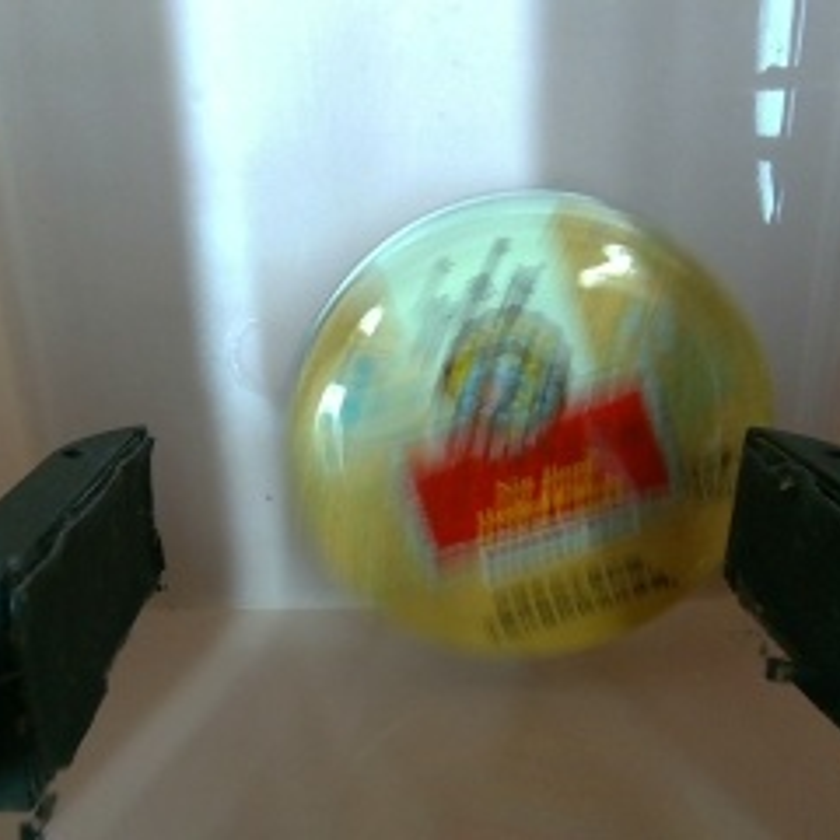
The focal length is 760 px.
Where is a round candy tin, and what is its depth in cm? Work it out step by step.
Location: (530, 393)
Edges: (452, 641), (598, 203)
Span in the image = √((598 − 452)² + (641 − 203)²) = 462 px
Physical span ≈ 6.9 cm
Depth = focal length × physical span / span in the image = 760 × 6.9 / 462 = 11.4 cm
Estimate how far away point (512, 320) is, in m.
0.105
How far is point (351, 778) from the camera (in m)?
0.109
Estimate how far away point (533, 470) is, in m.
0.111
